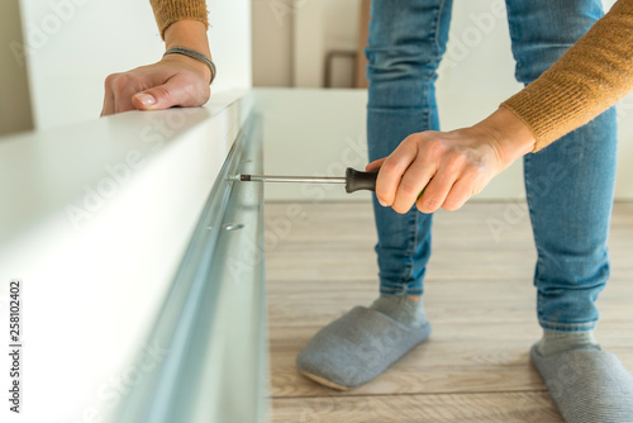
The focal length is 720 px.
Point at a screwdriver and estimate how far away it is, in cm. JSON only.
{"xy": [350, 180], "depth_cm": 73.3}
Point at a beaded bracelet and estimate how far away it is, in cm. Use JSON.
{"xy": [193, 56], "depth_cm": 82.5}
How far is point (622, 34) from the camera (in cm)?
70.1
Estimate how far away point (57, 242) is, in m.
0.35
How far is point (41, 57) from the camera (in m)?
0.85
